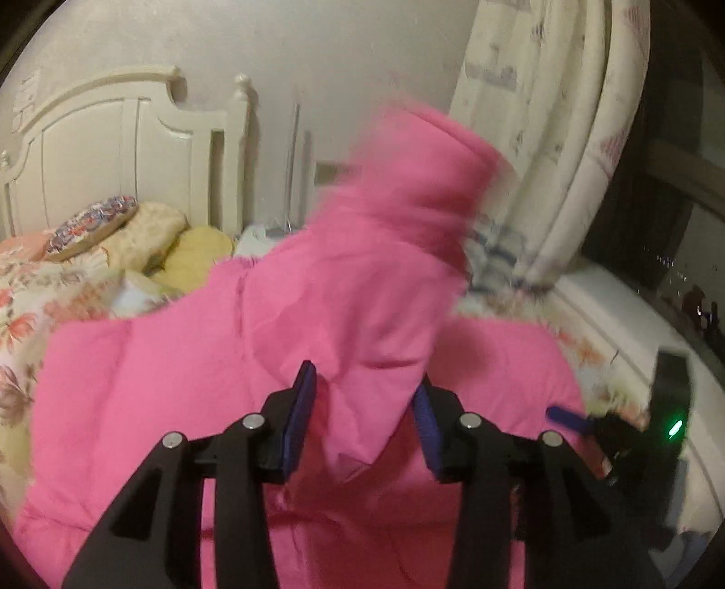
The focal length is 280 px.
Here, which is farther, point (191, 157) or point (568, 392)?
point (191, 157)

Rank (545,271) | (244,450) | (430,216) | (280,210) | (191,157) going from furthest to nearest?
(280,210) > (191,157) > (545,271) > (430,216) > (244,450)

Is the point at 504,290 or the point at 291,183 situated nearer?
the point at 504,290

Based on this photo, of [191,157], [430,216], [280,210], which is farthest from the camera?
[280,210]

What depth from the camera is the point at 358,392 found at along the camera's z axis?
119 mm

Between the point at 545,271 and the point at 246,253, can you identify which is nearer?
the point at 545,271

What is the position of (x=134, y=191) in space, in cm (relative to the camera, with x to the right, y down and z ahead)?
(-87.1, -39.9, 75.9)

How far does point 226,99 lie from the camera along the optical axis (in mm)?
727

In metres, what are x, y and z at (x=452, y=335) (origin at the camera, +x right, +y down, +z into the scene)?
(0.086, 0.039, 0.258)

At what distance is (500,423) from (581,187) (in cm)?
45.9

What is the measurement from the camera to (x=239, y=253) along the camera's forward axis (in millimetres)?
801

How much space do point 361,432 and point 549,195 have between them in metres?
0.55

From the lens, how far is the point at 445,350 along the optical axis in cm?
23.9

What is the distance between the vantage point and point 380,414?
0.11 metres

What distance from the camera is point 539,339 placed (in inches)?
10.93

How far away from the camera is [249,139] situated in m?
0.83

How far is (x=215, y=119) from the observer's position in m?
0.72

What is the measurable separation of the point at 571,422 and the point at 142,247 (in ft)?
3.10

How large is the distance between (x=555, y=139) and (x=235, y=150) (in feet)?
3.11

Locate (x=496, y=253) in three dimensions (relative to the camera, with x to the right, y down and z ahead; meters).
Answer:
(0.356, -0.109, 0.685)

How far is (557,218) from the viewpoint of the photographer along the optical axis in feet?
1.41

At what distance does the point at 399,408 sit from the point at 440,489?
3.84 inches

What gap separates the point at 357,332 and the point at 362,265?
1.11 inches
